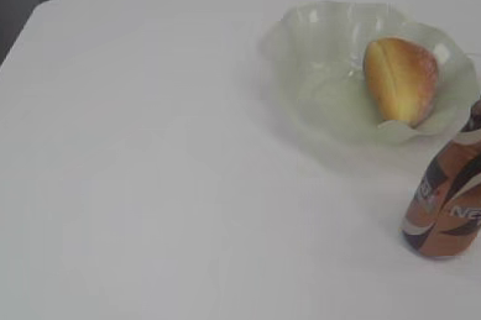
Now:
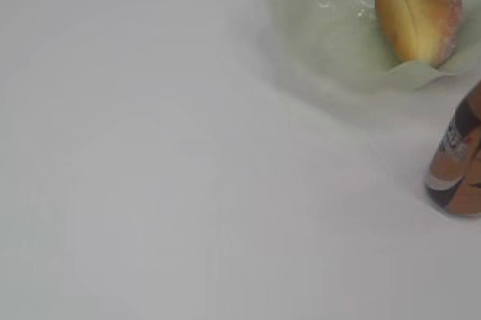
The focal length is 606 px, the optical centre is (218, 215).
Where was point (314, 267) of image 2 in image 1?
[302, 297]
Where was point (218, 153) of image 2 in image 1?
[220, 193]
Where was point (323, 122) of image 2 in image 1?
[314, 170]
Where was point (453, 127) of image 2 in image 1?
[425, 181]
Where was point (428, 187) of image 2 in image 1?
[404, 231]
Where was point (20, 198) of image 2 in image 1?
[44, 225]
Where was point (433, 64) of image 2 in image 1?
[411, 124]
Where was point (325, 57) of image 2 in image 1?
[318, 112]
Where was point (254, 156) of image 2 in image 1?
[252, 197]
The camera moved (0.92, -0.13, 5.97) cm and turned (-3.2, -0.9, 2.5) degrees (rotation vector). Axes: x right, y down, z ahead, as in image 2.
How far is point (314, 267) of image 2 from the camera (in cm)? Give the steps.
In image 1: (302, 297)
Lens distortion: small
With the camera's turn undone = (302, 297) rotated by (3.2, 0.9, -2.5) degrees = (314, 259)
Shift in y = 259 - 267 = -8 px, too small to triangulate
Depth by eye ≈ 41.6 cm
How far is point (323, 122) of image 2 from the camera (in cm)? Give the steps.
In image 1: (314, 170)
Lens distortion: small
With the camera's turn undone = (314, 170) rotated by (3.2, 0.9, -2.5) degrees = (322, 131)
Shift in y = 131 - 122 = 9 px, too small to triangulate
Depth by eye ≈ 50.7 cm
